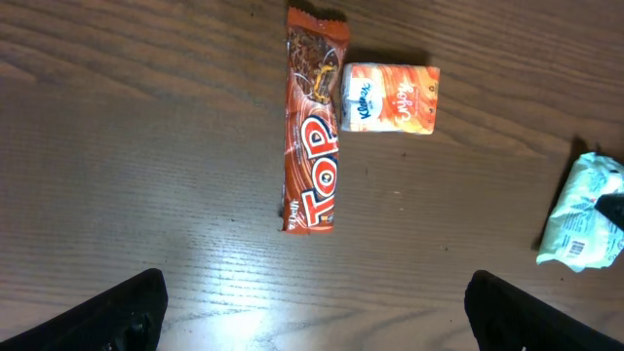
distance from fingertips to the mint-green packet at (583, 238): 14.5 inches.
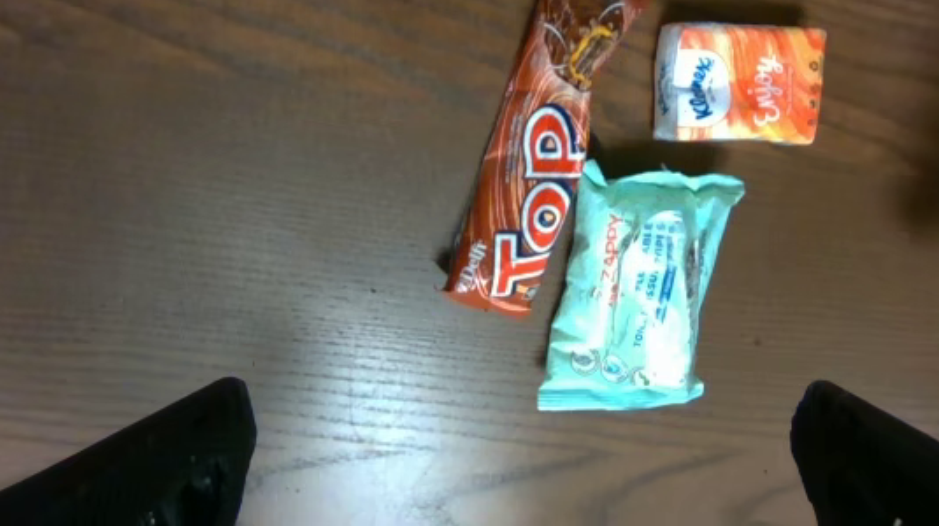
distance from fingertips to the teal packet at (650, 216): 6.8 inches.
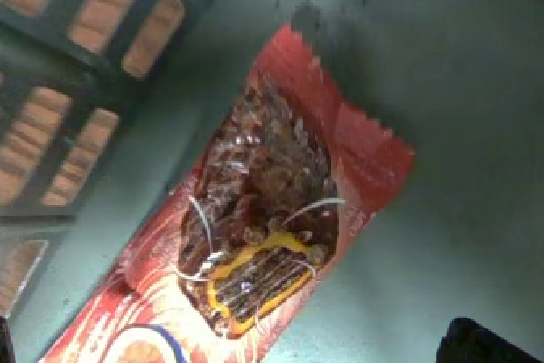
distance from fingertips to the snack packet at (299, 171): 1.9 inches.
